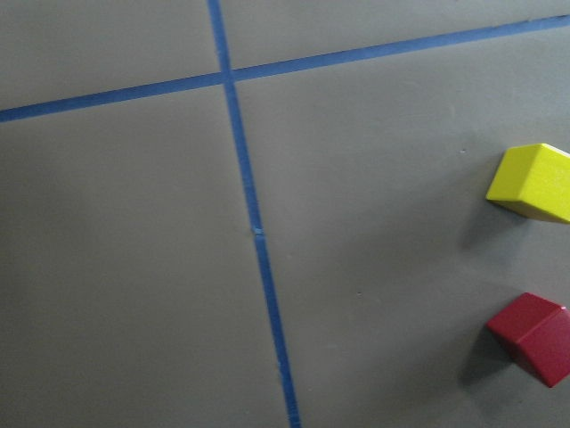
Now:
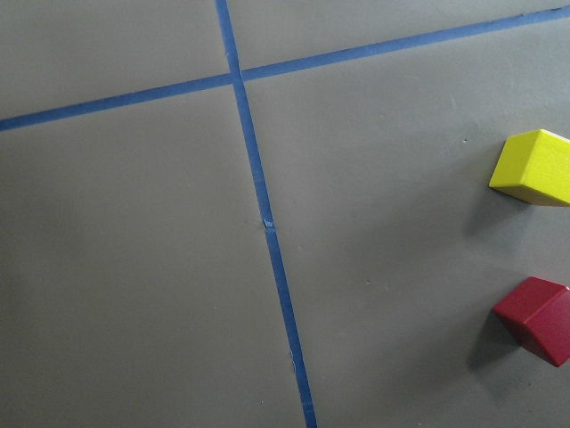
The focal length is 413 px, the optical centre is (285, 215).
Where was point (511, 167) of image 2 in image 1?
[510, 181]
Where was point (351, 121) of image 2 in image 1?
[346, 127]
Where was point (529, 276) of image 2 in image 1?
[524, 292]
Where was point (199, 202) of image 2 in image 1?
[186, 207]
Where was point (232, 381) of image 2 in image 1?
[215, 392]
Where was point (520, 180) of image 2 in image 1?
[518, 195]
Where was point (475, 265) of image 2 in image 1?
[469, 279]
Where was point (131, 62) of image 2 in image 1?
[117, 58]
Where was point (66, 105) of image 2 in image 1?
[47, 101]
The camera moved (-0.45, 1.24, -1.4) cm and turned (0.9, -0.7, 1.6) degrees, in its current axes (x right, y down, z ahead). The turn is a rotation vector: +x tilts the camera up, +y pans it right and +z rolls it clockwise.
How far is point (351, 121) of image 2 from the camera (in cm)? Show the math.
Same point in image 1: (346, 127)
Lens distortion: small
Without the rotation = (346, 127) rotated by (-0.9, 0.7, -1.6) degrees = (349, 132)
Parallax in y = 132 - 121 = 11 px
Pixels from centre = 132 - 215 = -83 px
Depth = (focal length · move down - pixels from centre · move ahead) / parallax = (413 · 1.24 - (-83) · (-1.4)) / 11 = (512.12 - 116.2) / 11 = 395.92 / 11 = 36.0 cm
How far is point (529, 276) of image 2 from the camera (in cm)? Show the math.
Same point in image 1: (524, 292)
Lens distortion: small
Without the rotation = (524, 292) rotated by (-0.9, 0.7, -1.6) degrees = (534, 292)
Parallax in y = 292 - 276 = 16 px
Pixels from centre = 292 - 215 = 77 px
Depth = (focal length · move down - pixels from centre · move ahead) / parallax = (413 · 1.24 - 77 · (-1.4)) / 16 = (512.12 - (-107.8)) / 16 = 619.92 / 16 = 38.7 cm
